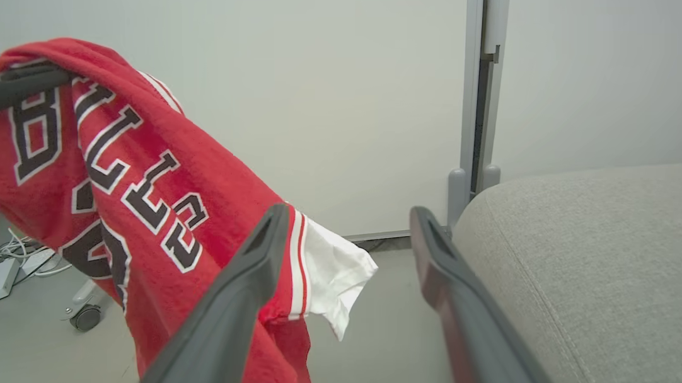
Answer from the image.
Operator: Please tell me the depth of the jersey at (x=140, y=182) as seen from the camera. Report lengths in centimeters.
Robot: 17.7 cm
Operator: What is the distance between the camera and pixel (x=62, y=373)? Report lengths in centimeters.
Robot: 65.0 cm
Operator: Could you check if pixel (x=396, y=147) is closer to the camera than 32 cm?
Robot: no
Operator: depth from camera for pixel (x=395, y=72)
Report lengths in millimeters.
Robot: 621 mm
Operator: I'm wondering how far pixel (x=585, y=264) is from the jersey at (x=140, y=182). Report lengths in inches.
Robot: 13.9 in
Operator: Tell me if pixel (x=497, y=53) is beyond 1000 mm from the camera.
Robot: no
